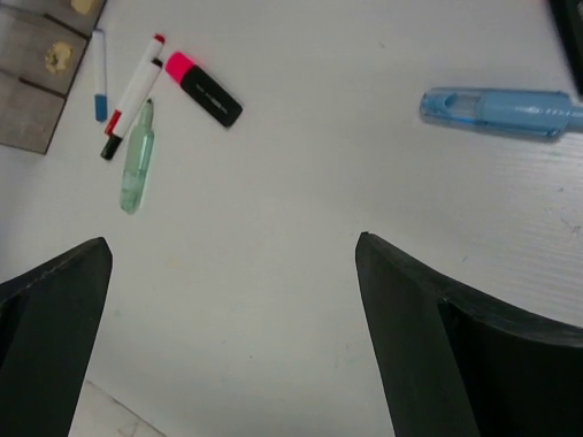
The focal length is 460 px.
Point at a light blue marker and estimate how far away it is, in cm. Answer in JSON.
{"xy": [511, 113], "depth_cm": 26.9}
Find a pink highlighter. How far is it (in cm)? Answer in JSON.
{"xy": [204, 89], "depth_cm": 41.8}
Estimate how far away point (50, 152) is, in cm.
56.8
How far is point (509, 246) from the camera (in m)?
0.268
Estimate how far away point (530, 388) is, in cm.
5.7
